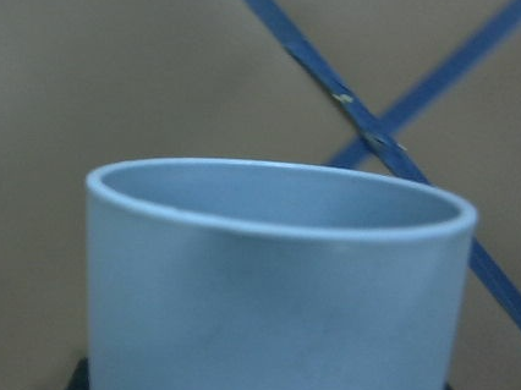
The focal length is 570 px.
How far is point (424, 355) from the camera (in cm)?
12.1
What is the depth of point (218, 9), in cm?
23.0
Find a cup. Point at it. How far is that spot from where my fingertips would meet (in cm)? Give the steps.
Where the fingertips would meet: at (247, 377), depth ~ 16.0 cm
Cup: at (274, 302), depth ~ 10.0 cm
Forward = object depth - fingertip depth = 10.0 - 16.0 = -6.0 cm
Right of the fingertips ~ 0.0 cm
Down from the fingertips ~ -3.5 cm
Straight-line distance = sqrt(forward**2 + right**2 + down**2) = sqrt((-6.0)**2 + 0.0**2 + (-3.5)**2) = 6.9 cm
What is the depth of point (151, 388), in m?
0.11
